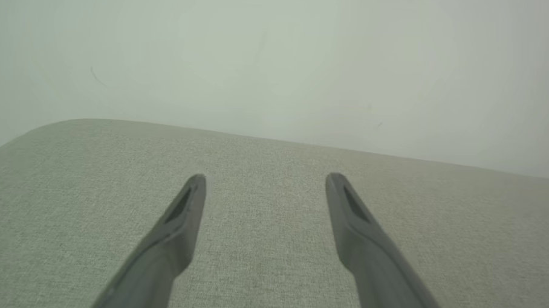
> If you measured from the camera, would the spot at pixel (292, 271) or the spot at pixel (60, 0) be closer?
The spot at pixel (292, 271)
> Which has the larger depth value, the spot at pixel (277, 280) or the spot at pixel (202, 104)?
The spot at pixel (202, 104)
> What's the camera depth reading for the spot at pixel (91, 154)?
Approximately 33.8 centimetres
